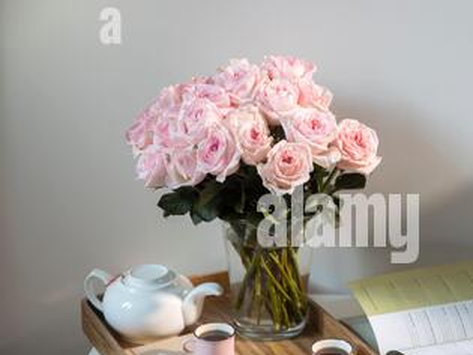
> Checking: how far is the white ceramic teapot @ (149, 301) from my camera right now?
It's about 2.10 meters away.
> Quick one: is the bouquet of pink roses @ (250, 163) under 0.2 meters wide? Answer yes or no.
No.
> The white ceramic teapot @ (149, 301): how long?
0.21 meters.
> Determine the physical width of the clear glass vase @ (266, 285).
Around 0.13 meters, I'd say.
